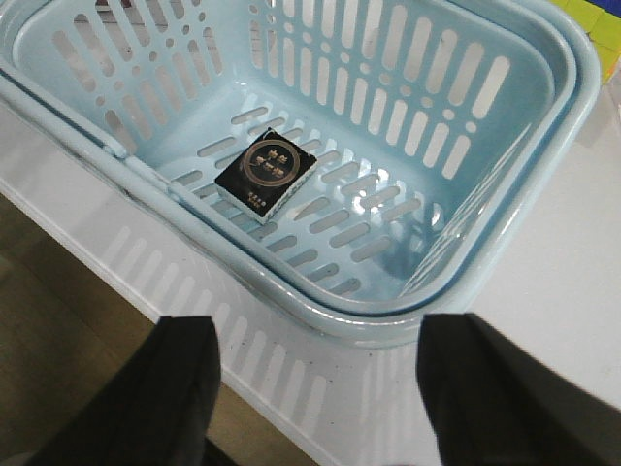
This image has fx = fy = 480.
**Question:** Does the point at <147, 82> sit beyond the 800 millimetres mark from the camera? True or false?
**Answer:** false

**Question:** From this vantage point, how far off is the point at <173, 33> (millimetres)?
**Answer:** The camera is 390 millimetres from the point at <173, 33>.

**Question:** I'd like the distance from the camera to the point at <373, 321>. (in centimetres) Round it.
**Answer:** Its depth is about 19 centimetres.

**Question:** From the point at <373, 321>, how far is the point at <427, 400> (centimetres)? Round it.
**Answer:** My estimate is 9 centimetres.

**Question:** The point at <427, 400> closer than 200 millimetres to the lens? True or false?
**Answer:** true

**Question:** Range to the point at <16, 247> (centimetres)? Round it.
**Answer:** Approximately 134 centimetres.

